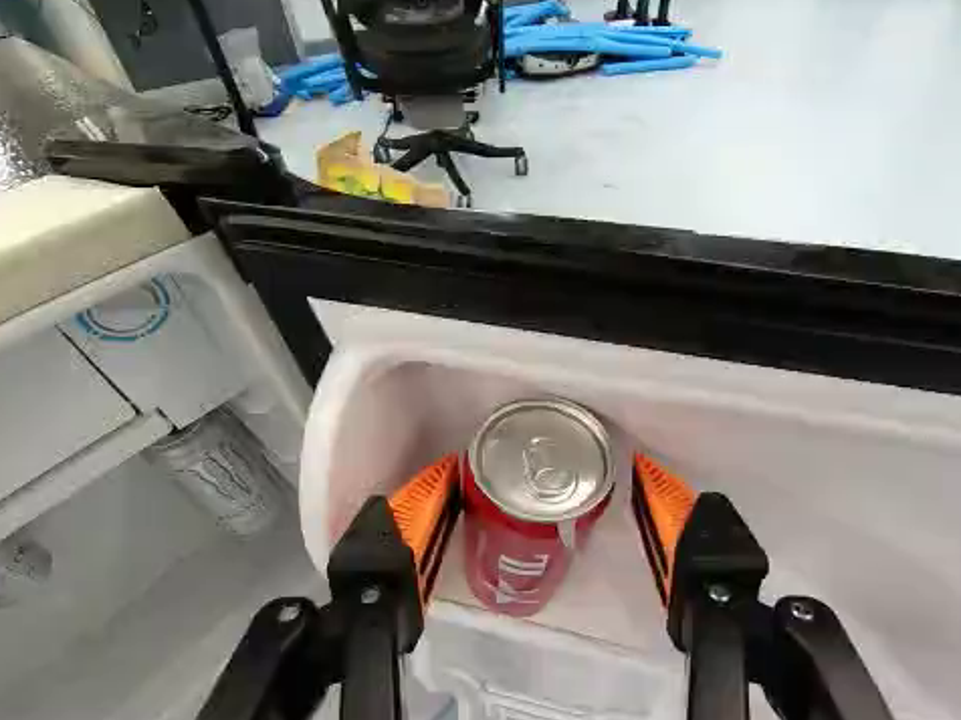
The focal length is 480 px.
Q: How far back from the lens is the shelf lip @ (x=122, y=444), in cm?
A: 27.7
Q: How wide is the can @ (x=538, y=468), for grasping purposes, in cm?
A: 5.0
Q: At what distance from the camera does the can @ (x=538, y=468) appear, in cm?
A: 16.9
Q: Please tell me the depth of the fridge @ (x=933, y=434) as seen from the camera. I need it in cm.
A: 14.4
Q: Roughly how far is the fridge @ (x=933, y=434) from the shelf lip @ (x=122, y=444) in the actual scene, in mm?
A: 385
